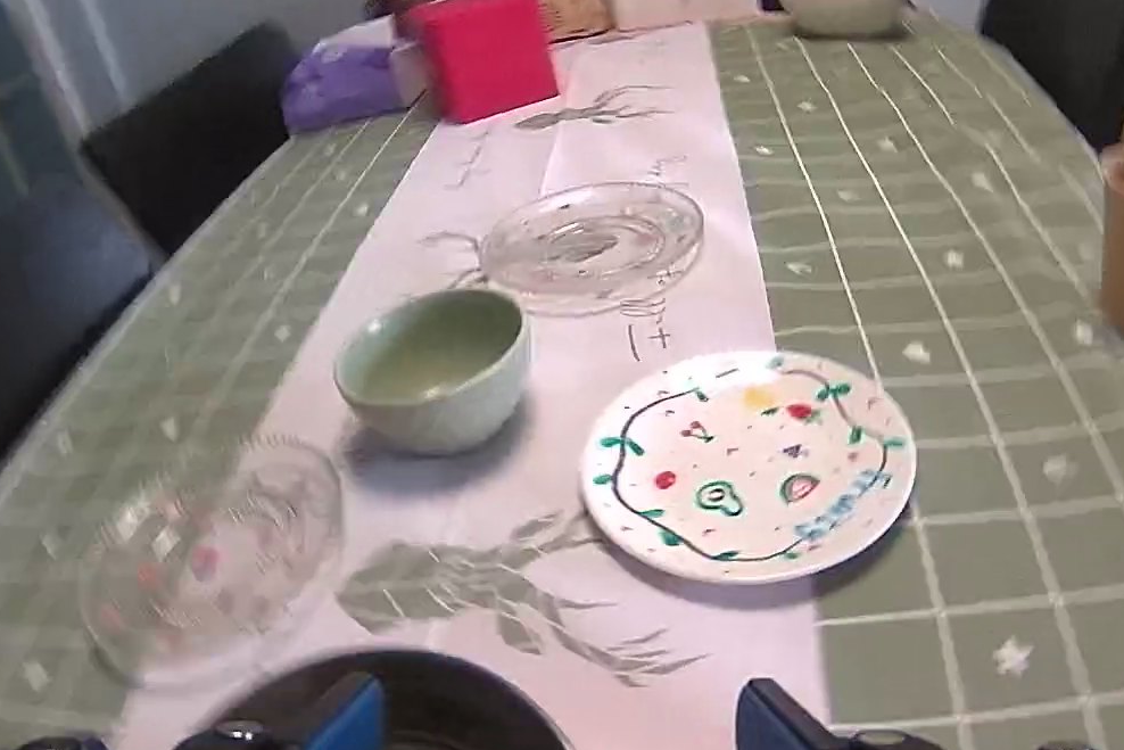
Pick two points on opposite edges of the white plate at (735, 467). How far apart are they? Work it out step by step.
Physical span ≈ 14.5 cm
Edge pixels: (581, 467), (916, 467)
Span in pixels = 916 - 581 = 335 px
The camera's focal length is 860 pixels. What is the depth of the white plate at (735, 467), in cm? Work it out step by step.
Depth = focal length * physical span / span in pixels = 860 * 14.5 / 335 = 37.2 cm
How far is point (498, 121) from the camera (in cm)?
78.5
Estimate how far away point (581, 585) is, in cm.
34.2
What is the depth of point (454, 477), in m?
0.405
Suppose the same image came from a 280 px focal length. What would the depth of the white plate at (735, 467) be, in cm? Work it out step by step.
Depth = focal length * physical span / span in pixels = 280 * 14.5 / 335 = 12.1 cm
